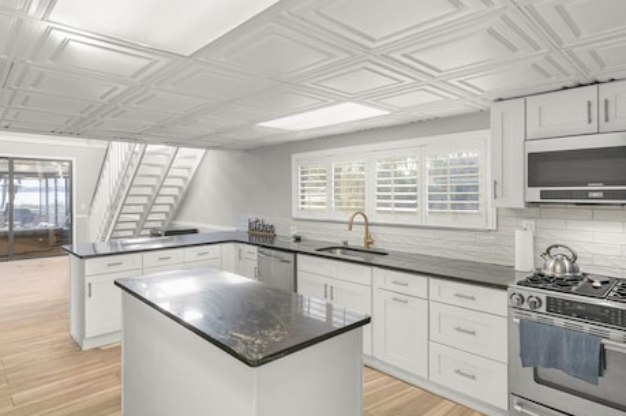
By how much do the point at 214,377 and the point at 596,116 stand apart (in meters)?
2.80

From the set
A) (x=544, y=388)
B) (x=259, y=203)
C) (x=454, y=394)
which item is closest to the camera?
(x=544, y=388)

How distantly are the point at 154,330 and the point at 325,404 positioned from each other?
1.10 metres

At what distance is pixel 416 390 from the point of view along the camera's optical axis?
10.2 ft

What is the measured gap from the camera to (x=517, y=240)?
10.1 feet

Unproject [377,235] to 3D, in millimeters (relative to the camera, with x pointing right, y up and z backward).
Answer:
(689, -292, -4229)

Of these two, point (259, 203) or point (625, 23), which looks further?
point (259, 203)

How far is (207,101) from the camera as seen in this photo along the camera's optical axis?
2.93 metres

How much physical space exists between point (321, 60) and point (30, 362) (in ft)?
12.1

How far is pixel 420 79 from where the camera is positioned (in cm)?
245

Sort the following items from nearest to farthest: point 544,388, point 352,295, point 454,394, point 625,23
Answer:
point 625,23
point 544,388
point 454,394
point 352,295

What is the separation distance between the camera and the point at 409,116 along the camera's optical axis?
3.53 m

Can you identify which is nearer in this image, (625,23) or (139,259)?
(625,23)

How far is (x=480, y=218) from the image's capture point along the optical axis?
344 centimetres

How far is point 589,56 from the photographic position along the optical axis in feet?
6.86

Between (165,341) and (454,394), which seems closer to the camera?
(165,341)

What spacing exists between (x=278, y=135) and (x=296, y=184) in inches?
31.4

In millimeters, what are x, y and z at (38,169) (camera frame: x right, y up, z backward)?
(-6157, 863, -8342)

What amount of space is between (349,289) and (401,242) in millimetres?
834

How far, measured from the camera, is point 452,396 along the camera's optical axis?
2.99m

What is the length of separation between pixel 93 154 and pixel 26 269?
3.05m

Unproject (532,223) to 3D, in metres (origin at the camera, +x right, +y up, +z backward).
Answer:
(1.73, -0.11, -3.12)

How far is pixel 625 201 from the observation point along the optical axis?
2449mm
